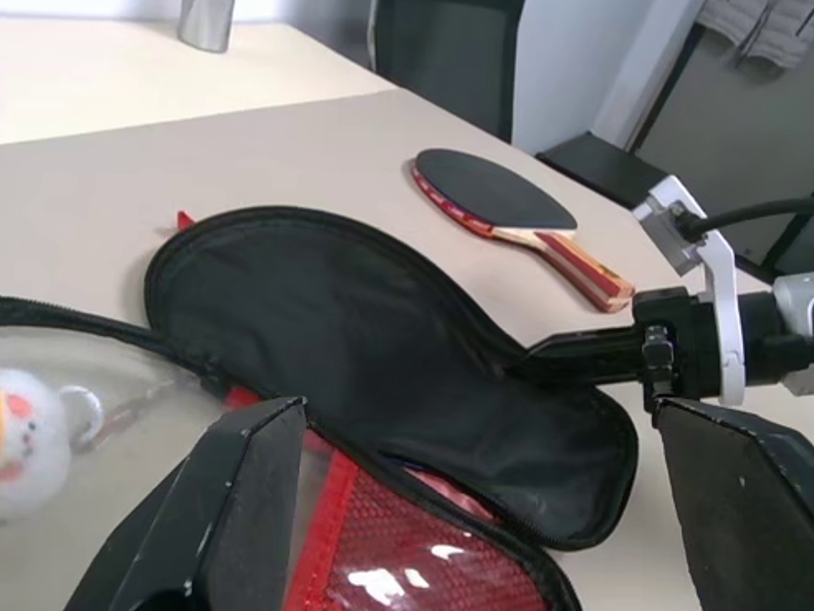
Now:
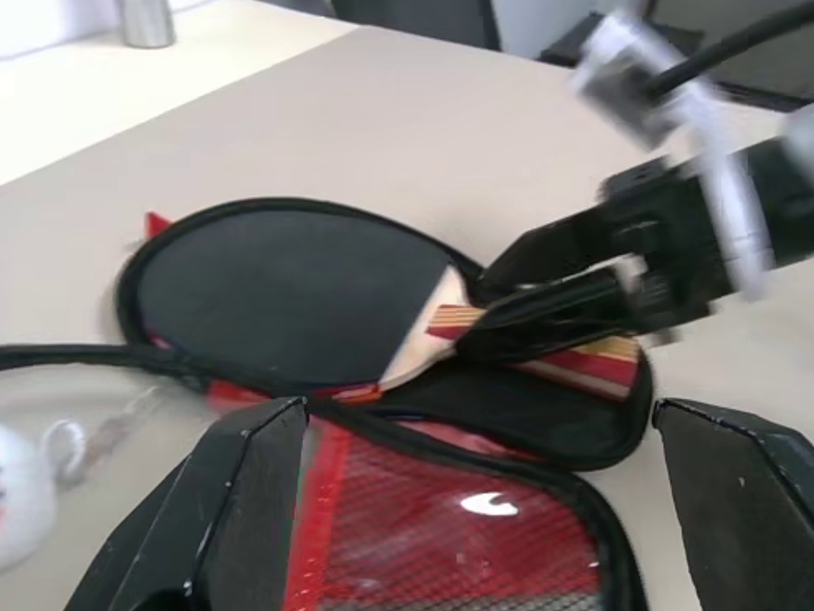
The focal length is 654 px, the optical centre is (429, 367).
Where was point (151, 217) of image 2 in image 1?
[182, 216]
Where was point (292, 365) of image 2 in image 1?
[307, 388]
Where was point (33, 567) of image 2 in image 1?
[32, 523]
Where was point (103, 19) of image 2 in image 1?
[162, 9]
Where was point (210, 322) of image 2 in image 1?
[235, 327]
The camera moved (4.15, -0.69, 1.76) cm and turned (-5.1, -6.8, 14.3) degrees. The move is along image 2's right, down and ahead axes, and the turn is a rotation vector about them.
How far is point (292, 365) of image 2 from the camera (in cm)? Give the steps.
In image 1: (307, 388)
Lens distortion: small
With the camera's turn undone = (307, 388) rotated by (5.1, 6.8, -14.3) degrees = (387, 350)
Disparity in x = 387 - 292 = 95 px
Pixels from centre = 387 - 429 = -42 px
Depth = (focal length * move right - pixels from centre * move ahead) / disparity = (654 * 4.15 - (-42) * 1.76) / 95 = (2714.1 - (-73.92)) / 95 = 2788.02 / 95 = 29.3 cm
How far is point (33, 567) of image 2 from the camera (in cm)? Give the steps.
In image 1: (32, 523)
Lens distortion: small
With the camera's turn undone = (32, 523) rotated by (5.1, 6.8, -14.3) degrees = (177, 532)
Disparity in x = 177 - 33 = 144 px
Pixels from centre = 177 - 429 = -252 px
Depth = (focal length * move right - pixels from centre * move ahead) / disparity = (654 * 4.15 - (-252) * 1.76) / 144 = (2714.1 - (-443.52)) / 144 = 3157.62 / 144 = 21.9 cm
